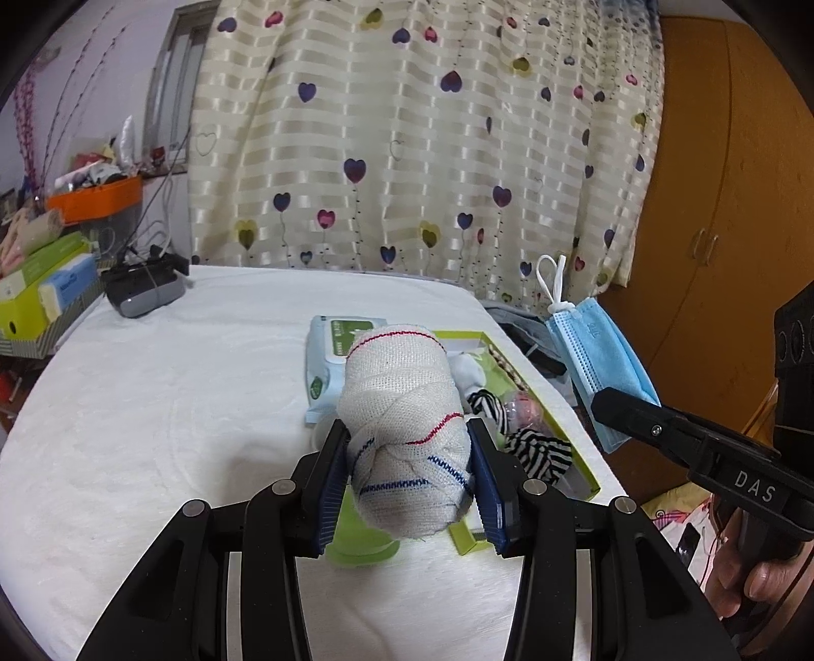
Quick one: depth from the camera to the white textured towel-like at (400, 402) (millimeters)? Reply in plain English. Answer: From the viewpoint of this photo, the white textured towel-like at (400, 402) is 98 mm away.
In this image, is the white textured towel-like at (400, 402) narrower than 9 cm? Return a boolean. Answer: true
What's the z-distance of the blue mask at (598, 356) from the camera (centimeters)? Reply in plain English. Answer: The camera sees the blue mask at (598, 356) at a depth of 14.6 cm.
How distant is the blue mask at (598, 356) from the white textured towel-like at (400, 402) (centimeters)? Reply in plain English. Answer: The estimated distance from the blue mask at (598, 356) to the white textured towel-like at (400, 402) is 11.6 cm.
